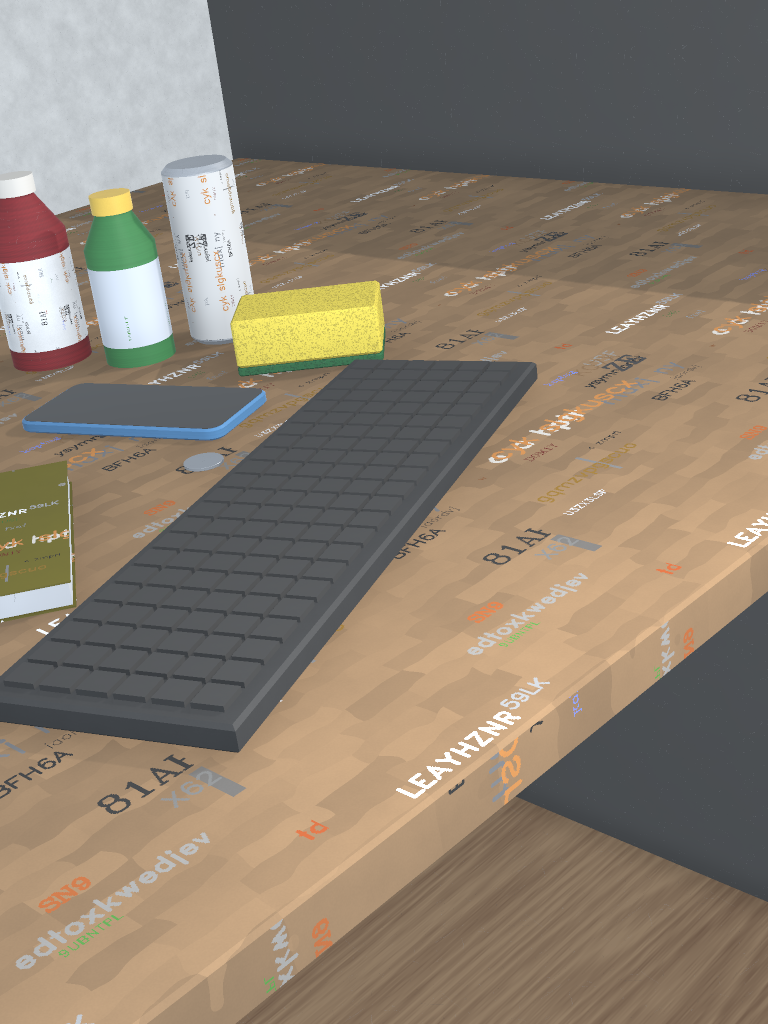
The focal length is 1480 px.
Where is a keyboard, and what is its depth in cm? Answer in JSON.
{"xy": [265, 560], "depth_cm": 73.3}
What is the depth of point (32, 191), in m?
1.084
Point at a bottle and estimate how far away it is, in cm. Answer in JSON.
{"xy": [126, 284], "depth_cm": 107.0}
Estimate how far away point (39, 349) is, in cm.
110.9
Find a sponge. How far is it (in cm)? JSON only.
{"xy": [308, 328], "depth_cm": 103.0}
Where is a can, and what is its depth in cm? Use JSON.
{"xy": [208, 243], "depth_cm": 108.6}
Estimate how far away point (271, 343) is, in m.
1.036
